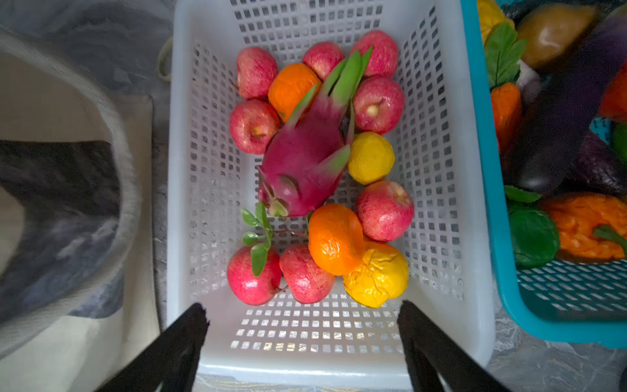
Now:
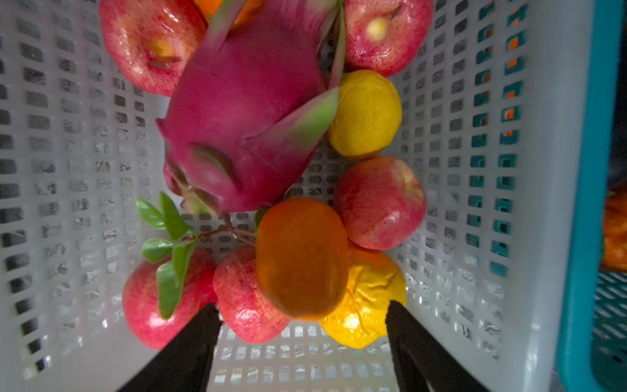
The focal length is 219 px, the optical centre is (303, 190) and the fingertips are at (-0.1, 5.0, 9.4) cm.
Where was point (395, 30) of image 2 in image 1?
[382, 110]
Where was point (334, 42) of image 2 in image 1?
[349, 118]
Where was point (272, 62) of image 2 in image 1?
[316, 134]
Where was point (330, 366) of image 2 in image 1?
[357, 321]
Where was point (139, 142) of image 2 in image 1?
[236, 180]
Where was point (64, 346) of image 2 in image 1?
[192, 293]
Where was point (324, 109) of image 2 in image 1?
[343, 154]
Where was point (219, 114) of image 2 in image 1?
[291, 159]
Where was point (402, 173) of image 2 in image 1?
[395, 189]
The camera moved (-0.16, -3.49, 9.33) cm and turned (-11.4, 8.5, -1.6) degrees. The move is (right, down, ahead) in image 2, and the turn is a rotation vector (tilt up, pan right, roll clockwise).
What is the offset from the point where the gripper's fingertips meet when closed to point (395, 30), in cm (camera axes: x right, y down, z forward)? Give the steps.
In image 1: (382, 110)
Lens distortion: small
Without the rotation = (382, 110) rotated by (11.4, -8.5, 1.6) degrees = (355, 63)
Parallax in x = 355 - 395 = -40 px
Pixels from centre = 355 - 303 = 52 px
Depth = (focal length * move right - pixels from centre * move ahead) / parallax = (219 * (-0.16) - 52 * 9.33) / (-40) = (-35.04 - 485.16) / (-40) = -520.2 / (-40) = 13.0 cm
Right of the camera ≈ 5.5 cm
Down from the camera ≈ -8.9 cm
From the fingertips = (right, down, depth) - fingertips = (5.5, -8.9, 13.0) - (-0.1, 5.0, 9.4) = (5.6, -13.9, 3.6) cm
Would closing now pinch that exact spot? no
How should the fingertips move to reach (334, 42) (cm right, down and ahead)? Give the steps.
In image 1: (349, 118)
Lens distortion: small
Without the rotation = (349, 118) rotated by (11.4, -8.5, 1.6) degrees = (321, 69)
Parallax in y = 69 - 42 = 27 px
Pixels from centre = 69 - 190 = -121 px
Depth = (focal length * move down - pixels from centre * move ahead) / parallax = (219 * (-3.49) - (-121) * 9.33) / 27 = (-764.31 - (-1128.93)) / 27 = 364.62 / 27 = 13.5 cm
Right of the camera ≈ 1.9 cm
Down from the camera ≈ -8.6 cm
From the fingertips = (right, down, depth) - fingertips = (1.9, -8.6, 13.5) - (-0.1, 5.0, 9.4) = (2.0, -13.6, 4.1) cm
Would closing now pinch that exact spot? no
